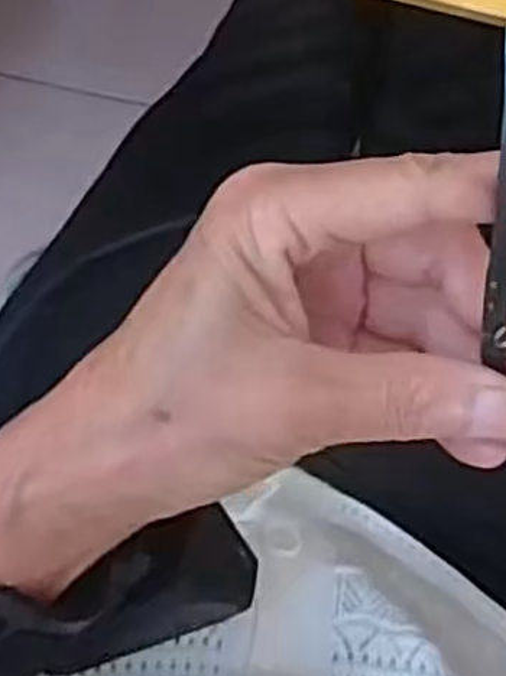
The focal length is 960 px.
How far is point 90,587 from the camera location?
275 millimetres

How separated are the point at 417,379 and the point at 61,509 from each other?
0.286 ft

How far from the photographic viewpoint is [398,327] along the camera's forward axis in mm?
242

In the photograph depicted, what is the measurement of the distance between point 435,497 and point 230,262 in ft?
0.745

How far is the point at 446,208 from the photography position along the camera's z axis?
199 mm

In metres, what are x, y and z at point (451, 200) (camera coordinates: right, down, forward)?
(0.042, -0.029, 0.198)

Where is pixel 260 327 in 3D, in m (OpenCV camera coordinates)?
(0.002, -0.003, 0.217)

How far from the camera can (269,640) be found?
337 millimetres

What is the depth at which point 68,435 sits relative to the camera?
22.9cm

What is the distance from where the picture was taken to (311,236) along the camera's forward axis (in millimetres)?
212

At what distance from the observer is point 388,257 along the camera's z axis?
0.229 metres

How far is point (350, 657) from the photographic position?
337 mm

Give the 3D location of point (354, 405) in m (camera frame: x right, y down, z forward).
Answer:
(0.022, 0.014, 0.213)

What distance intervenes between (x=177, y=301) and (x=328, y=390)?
0.039 m

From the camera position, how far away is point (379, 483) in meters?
0.414

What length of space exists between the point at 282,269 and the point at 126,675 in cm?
17.2

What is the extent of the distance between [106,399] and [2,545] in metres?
0.047
